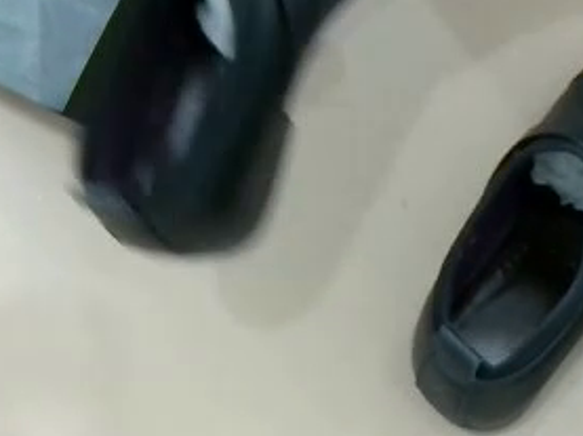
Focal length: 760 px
shallower of the spot at (70, 363) and the spot at (390, 420): spot at (390, 420)
camera depth of the spot at (403, 397) (centimetres): 40.1
depth reading for the spot at (306, 224) (centimetres): 46.2
